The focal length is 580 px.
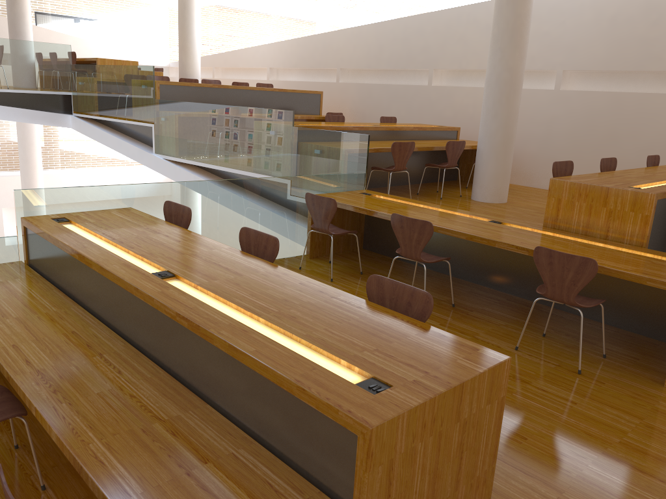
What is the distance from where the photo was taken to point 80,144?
14.6 metres

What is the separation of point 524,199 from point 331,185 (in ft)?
9.86

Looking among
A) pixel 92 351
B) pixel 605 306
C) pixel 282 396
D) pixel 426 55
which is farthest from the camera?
pixel 426 55

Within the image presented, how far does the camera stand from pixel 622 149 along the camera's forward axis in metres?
7.46

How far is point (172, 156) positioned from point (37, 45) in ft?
11.2

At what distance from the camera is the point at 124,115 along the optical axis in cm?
876

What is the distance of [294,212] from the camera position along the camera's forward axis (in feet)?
17.5

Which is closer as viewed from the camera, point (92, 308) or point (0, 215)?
point (92, 308)

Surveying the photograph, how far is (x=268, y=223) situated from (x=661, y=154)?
5117 mm

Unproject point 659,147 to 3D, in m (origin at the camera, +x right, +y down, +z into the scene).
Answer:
(4.04, -1.27, 7.13)

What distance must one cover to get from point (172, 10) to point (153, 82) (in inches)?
329

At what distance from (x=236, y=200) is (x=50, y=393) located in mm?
2836

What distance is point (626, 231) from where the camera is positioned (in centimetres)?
407

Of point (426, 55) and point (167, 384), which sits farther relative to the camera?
point (426, 55)

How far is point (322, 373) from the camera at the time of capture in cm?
191

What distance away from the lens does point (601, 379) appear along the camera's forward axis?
3.34 meters

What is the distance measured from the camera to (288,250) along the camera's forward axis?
17.7 ft

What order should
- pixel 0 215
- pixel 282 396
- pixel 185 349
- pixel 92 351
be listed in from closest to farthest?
pixel 282 396
pixel 185 349
pixel 92 351
pixel 0 215

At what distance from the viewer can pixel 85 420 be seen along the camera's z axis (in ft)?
6.95

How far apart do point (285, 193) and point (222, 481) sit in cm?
363

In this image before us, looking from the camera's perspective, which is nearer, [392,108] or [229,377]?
[229,377]

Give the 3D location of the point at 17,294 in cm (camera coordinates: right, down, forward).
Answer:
(-181, 26, 331)

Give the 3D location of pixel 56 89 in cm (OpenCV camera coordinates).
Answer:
(-462, -266, 962)
